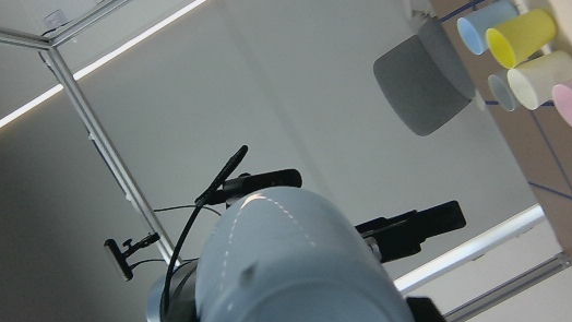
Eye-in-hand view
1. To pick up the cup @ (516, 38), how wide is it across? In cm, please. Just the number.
6.3
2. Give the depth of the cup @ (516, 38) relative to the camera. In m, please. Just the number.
0.803
